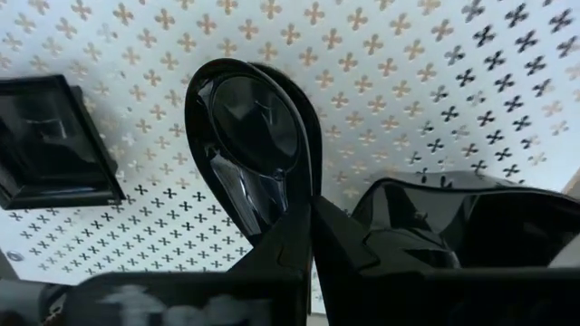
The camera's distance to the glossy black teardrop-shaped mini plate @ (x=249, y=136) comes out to 12.7 cm.
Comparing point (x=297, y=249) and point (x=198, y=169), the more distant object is point (x=198, y=169).
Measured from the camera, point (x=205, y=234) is 17.7 cm away.
